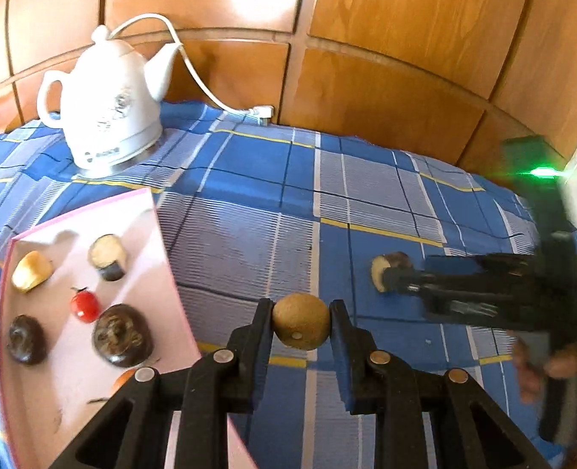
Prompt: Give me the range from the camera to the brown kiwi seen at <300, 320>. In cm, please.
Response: 9.9 centimetres

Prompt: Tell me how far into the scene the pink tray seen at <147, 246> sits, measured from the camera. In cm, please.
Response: 22.0 centimetres

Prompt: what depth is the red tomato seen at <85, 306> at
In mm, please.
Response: 151 millimetres

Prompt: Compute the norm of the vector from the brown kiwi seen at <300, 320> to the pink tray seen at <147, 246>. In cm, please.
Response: 18.4 centimetres

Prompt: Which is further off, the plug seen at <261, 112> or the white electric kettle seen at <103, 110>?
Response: the plug

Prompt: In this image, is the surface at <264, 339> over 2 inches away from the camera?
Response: yes

